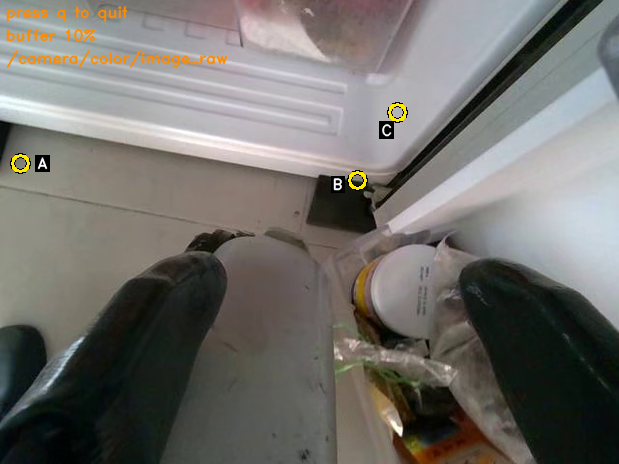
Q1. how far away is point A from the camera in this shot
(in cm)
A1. 53.1

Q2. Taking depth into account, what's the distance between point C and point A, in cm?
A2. 50.5

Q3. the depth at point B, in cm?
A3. 50.2

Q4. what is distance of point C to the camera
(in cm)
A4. 44.1

